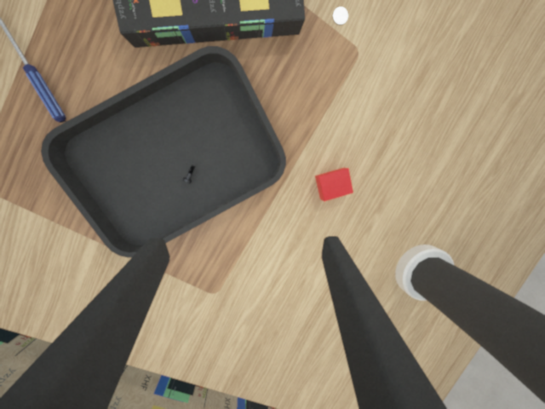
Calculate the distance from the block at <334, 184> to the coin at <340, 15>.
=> ~219 mm
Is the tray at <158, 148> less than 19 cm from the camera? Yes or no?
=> No
